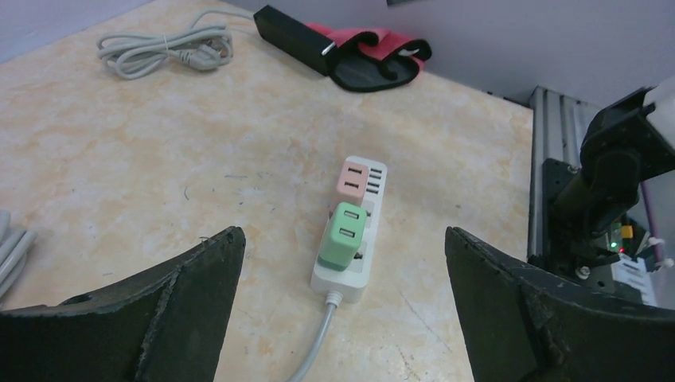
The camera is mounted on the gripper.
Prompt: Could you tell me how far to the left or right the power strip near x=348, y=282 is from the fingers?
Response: Right 0.4 centimeters

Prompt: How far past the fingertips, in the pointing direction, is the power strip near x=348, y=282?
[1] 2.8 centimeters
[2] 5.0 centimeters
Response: [2]

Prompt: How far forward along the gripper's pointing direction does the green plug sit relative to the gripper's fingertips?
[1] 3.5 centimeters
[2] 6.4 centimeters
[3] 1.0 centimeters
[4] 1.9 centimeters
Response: [2]

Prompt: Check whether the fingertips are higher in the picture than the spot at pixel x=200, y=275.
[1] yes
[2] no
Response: [1]

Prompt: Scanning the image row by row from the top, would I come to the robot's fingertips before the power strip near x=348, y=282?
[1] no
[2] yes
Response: [2]

